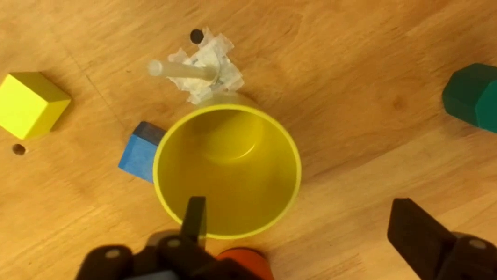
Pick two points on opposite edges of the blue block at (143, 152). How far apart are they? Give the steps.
Physical size: about 3.9 cm
Edges: (134, 175), (155, 126)
Apparent size = sqrt((155 - 134)^2 + (175 - 126)^2) = 53 px
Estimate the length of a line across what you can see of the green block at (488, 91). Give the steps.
Physical size: about 4.0 cm
Edges: (480, 128), (495, 67)
Apparent size = sqrt((495 - 480)^2 + (128 - 67)^2) = 63 px
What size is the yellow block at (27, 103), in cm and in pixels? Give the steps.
Physical size: about 4.3 cm
Edges: (8, 131), (46, 78)
Apparent size = sqrt((46 - 8)^2 + (131 - 78)^2) = 65 px
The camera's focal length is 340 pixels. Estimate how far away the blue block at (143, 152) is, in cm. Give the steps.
Distance from the camera = focal length * physical size / apparent size = 340 * 3.9 / 53 = 25.0 cm
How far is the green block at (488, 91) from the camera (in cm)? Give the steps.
Distance from the camera = focal length * physical size / apparent size = 340 * 4.0 / 63 = 21.6 cm
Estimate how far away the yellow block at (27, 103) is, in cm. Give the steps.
Distance from the camera = focal length * physical size / apparent size = 340 * 4.3 / 65 = 22.5 cm
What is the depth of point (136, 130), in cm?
23.5
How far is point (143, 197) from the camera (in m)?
0.28
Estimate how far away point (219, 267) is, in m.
0.10
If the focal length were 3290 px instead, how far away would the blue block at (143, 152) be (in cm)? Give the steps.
Distance from the camera = focal length * physical size / apparent size = 3290 * 3.9 / 53 = 242.1 cm
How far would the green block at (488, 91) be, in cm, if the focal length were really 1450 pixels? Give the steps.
Distance from the camera = focal length * physical size / apparent size = 1450 * 4.0 / 63 = 92.1 cm
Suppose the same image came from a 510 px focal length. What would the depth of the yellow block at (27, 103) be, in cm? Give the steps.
Distance from the camera = focal length * physical size / apparent size = 510 * 4.3 / 65 = 33.7 cm
